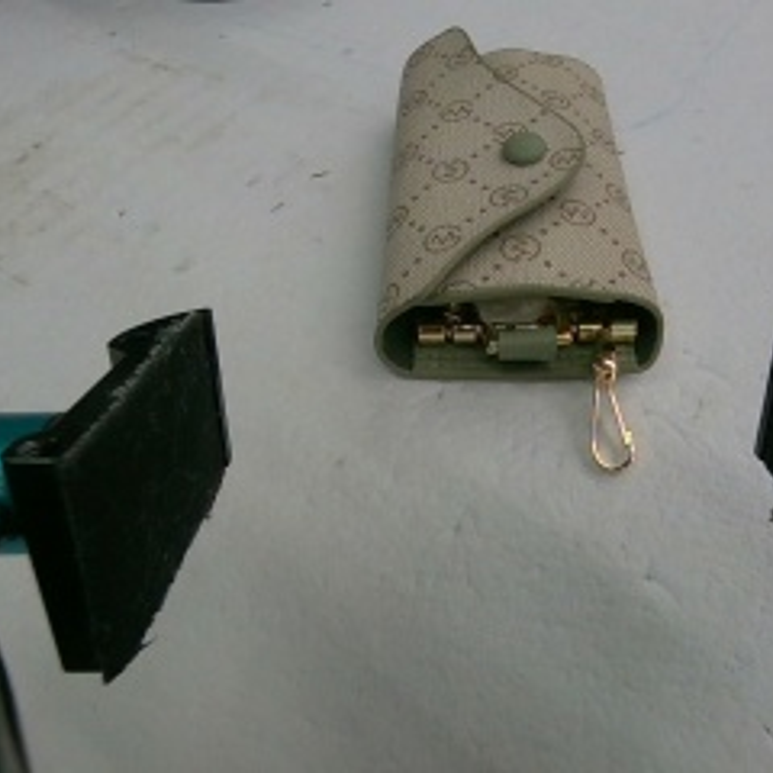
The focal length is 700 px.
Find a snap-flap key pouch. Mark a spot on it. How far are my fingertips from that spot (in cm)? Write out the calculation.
Where the fingertips would meet: pixel (492, 426), depth ≈ 11.2 cm
Snap-flap key pouch: pixel (516, 285), depth ≈ 14.3 cm
Forward = object depth - fingertip depth = 14.3 - 11.2 = 3.1 cm
Right of the fingertips ≈ 0.7 cm
Down from the fingertips ≈ -2.7 cm
Total distance = √(forward² + right² + down²) = √(3.1² + 0.7² + (-2.7)²) = 4.2 cm
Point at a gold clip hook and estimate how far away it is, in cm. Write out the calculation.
Location: (607, 365)
Edges: (611, 352), (611, 471)
Size in the image = 471 - 352 = 119 px
Actual size ≈ 2.7 cm
Distance from the camera = focal length × actual size / size in the image = 700 × 2.7 / 119 = 15.9 cm
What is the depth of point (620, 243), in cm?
15.4
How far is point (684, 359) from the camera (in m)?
0.163
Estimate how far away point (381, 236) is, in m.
0.190
